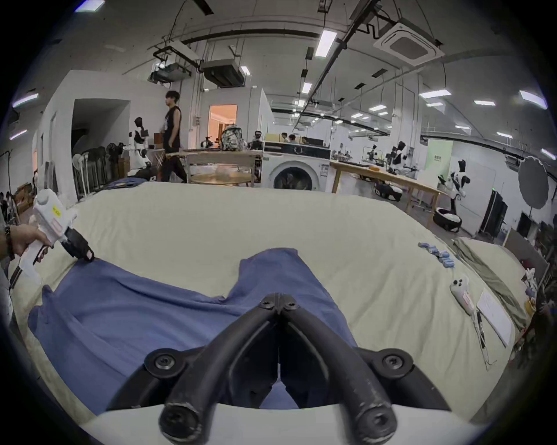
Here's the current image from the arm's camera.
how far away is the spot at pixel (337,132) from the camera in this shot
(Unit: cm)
671.1
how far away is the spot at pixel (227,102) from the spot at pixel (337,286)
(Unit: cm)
685.5
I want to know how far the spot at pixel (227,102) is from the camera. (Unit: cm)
491.7
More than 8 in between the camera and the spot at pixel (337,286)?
yes
